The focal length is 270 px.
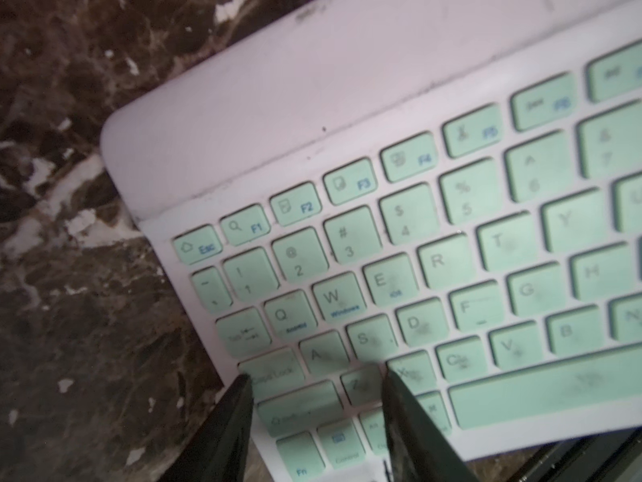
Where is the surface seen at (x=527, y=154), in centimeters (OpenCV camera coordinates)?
(5.7, -2.2, 7.5)

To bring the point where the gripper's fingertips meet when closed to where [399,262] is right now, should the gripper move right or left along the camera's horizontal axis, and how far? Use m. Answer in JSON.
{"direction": "right", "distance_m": 0.025}

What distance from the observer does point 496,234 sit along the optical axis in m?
0.080

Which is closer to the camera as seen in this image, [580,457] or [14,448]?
[14,448]

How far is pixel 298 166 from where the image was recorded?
0.078 metres

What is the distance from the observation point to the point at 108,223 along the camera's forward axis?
3.37 inches

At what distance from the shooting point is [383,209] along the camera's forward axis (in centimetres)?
7.9

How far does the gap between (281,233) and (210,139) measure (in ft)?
0.107

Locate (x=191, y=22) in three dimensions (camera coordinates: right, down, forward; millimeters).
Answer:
(-42, -66, 85)

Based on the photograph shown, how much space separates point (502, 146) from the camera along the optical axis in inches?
2.93

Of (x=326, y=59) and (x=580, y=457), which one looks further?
(x=580, y=457)

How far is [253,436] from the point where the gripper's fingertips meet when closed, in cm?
2.8

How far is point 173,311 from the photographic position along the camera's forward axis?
94mm

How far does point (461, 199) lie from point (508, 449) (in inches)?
3.39

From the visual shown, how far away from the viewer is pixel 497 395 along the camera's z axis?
92 millimetres

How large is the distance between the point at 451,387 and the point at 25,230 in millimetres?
142

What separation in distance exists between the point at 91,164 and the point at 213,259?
0.047 metres

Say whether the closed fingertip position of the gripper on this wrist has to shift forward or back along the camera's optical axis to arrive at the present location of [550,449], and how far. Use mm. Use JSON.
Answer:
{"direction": "forward", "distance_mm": 66}

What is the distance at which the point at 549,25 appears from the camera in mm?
69

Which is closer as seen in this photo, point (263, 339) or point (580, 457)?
point (263, 339)

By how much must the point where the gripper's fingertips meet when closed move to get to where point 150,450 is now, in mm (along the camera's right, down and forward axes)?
(-60, 23, 2)

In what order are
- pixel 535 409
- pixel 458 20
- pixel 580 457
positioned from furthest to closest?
pixel 580 457, pixel 535 409, pixel 458 20

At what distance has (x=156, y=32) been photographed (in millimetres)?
82

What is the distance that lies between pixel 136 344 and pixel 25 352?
0.101 feet

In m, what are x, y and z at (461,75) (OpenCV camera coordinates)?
(0.037, -0.041, 0.072)

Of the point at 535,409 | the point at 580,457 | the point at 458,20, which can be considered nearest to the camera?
the point at 458,20

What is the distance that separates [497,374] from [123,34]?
0.508ft
